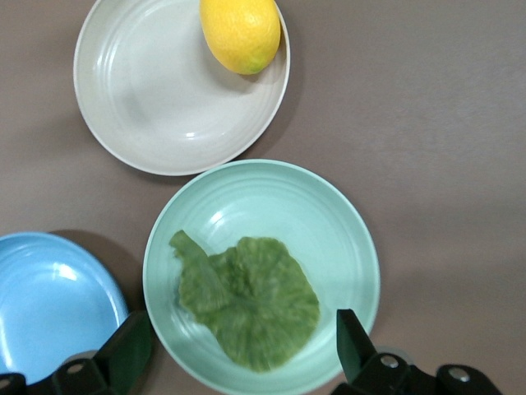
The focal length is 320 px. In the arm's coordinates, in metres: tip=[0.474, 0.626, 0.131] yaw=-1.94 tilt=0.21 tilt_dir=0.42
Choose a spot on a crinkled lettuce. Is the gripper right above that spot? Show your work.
Crinkled lettuce: at (251, 292)
Going straight down, the gripper lands at: (270, 273)
Error right in the image ≈ -0.017 m
Error up in the image ≈ -0.015 m
Image right, in the arm's axes = (cos(yaw), sin(yaw)) = (cos(-1.94), sin(-1.94)) = (-0.361, -0.933)
Image up, in the arm's axes = (-sin(yaw), cos(yaw)) = (0.933, -0.361)
Move = error right × image right + error up × image up = -0.017 × (-0.361, -0.933) + (-0.015) × (0.933, -0.361) = (-0.008, 0.021) m
New position = tip + move = (0.474, 0.626) + (-0.008, 0.021) = (0.466, 0.647) m
Distance to move = √((-0.008)² + 0.021²) = 0.022 m
Lined up (within 0.02 m)? 0.022 ≥ 0.02, so no
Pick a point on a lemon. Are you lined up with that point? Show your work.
Lemon: at (242, 29)
Going straight down, the gripper lands at: (270, 273)
Error right in the image ≈ -0.012 m
Error up in the image ≈ 0.187 m
Image right, in the arm's axes = (cos(yaw), sin(yaw)) = (cos(-1.94), sin(-1.94)) = (-0.361, -0.933)
Image up, in the arm's axes = (-sin(yaw), cos(yaw)) = (0.933, -0.361)
Move = error right × image right + error up × image up = -0.012 × (-0.361, -0.933) + 0.187 × (0.933, -0.361) = (0.179, -0.056) m
New position = tip + move = (0.474, 0.626) + (0.179, -0.056) = (0.653, 0.570) m
Distance to move = √(0.179² + (-0.056)²) = 0.188 m
Lined up (within 0.02 m)? 0.188 ≥ 0.02, so no
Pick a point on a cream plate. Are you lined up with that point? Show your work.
Cream plate: at (161, 104)
Going straight down, the gripper lands at: (270, 273)
Error right in the image ≈ -0.101 m
Error up in the image ≈ 0.154 m
Image right, in the arm's axes = (cos(yaw), sin(yaw)) = (cos(-1.94), sin(-1.94)) = (-0.361, -0.933)
Image up, in the arm's axes = (-sin(yaw), cos(yaw)) = (0.933, -0.361)
Move = error right × image right + error up × image up = -0.101 × (-0.361, -0.933) + 0.154 × (0.933, -0.361) = (0.180, 0.039) m
New position = tip + move = (0.474, 0.626) + (0.180, 0.039) = (0.654, 0.665) m
Distance to move = √(0.180² + 0.039²) = 0.184 m
Lined up (within 0.02 m)? 0.184 ≥ 0.02, so no
